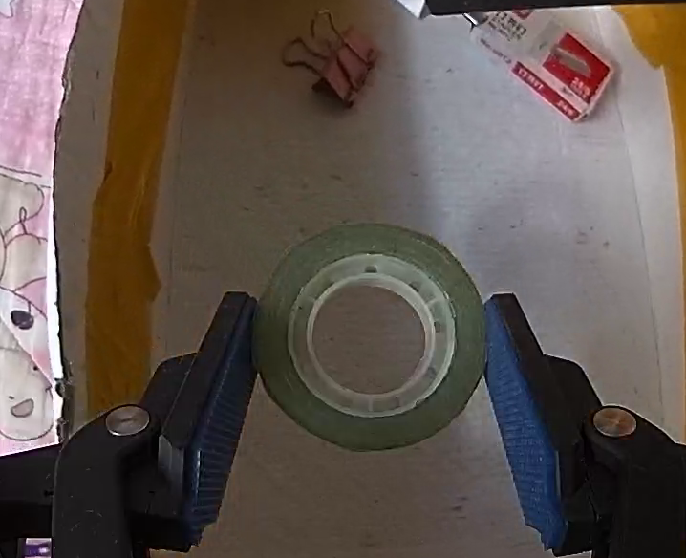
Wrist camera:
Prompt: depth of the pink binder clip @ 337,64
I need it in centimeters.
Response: Roughly 24.4 centimeters from the viewpoint.

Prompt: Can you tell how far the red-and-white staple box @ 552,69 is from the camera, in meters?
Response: 0.256 meters, roughly.

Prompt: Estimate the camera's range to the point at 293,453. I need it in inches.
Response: It's about 8.8 inches away.

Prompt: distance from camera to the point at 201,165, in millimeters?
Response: 239 millimeters.

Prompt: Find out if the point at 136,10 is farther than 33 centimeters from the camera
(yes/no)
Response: no

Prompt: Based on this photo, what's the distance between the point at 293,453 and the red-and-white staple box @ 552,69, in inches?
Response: Straight line: 8.1 inches.

